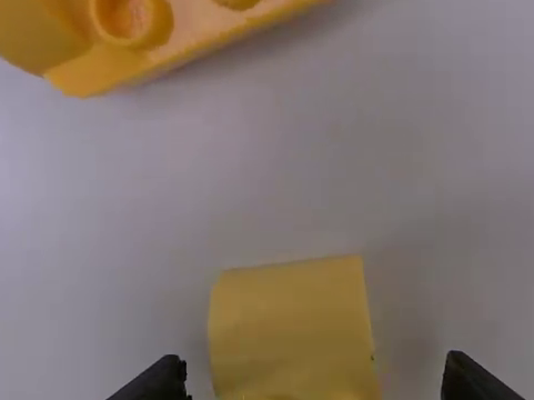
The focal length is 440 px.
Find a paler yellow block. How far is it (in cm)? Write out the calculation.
Pixel: (296, 388)
Endpoints: (215, 386), (374, 366)
Span in the image = sqrt((374 - 215)**2 + (386 - 366)**2) = 160 px
Real span ~ 2.9 cm
Depth = focal length * real span / span in the image = 440 * 2.9 / 160 = 8.0 cm
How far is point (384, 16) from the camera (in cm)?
7.8
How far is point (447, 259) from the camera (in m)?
0.092
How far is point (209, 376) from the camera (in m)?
0.103
